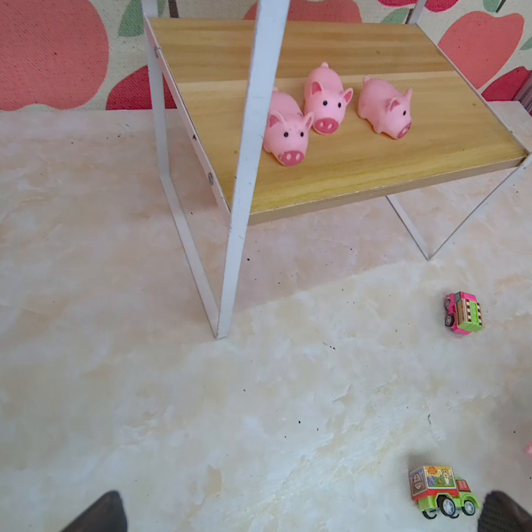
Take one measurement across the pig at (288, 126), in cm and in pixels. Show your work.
Physical size: about 4.1 cm
Edge pixels: (280, 163), (294, 99)
Size in the image = sqrt((294 - 280)^2 + (163 - 99)^2) = 66 px
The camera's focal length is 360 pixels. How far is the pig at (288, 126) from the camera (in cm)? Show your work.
Distance from the camera = focal length * physical size / size in the image = 360 * 4.1 / 66 = 22.4 cm
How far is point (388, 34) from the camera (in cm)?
38.0
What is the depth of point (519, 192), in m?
0.59
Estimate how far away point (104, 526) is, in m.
0.08
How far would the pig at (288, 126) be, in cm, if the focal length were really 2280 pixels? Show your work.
Distance from the camera = focal length * physical size / size in the image = 2280 * 4.1 / 66 = 141.6 cm
